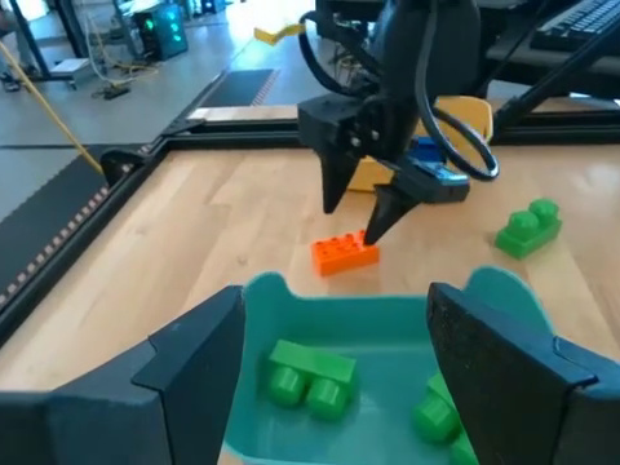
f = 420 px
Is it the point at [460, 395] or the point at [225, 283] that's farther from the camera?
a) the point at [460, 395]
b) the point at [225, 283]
b) the point at [225, 283]
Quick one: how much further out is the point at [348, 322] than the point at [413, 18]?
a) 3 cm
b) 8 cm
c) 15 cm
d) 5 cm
b) 8 cm
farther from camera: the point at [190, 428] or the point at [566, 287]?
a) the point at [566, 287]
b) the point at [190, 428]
a) the point at [566, 287]
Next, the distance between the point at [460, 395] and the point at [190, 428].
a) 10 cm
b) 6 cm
b) 6 cm
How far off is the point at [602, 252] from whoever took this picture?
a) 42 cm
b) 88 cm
a) 42 cm
